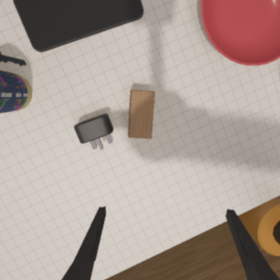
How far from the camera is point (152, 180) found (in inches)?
13.32

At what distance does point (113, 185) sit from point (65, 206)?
7.4cm

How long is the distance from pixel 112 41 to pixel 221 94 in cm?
16.5

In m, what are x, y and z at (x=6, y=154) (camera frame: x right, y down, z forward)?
(-0.178, 0.019, 0.314)

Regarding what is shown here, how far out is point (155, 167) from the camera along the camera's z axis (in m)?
0.34

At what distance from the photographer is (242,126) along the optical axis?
1.099 ft

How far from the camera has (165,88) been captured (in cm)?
31.5

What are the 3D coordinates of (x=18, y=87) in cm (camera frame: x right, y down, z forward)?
(-13.6, -5.9, 26.2)

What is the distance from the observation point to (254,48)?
0.31 meters

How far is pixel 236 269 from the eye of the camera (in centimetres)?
51.6

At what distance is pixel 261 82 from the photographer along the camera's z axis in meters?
0.33

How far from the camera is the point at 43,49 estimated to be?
0.938 feet

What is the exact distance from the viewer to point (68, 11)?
0.28 meters

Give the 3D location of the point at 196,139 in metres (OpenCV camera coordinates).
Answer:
(0.081, -0.001, 0.333)
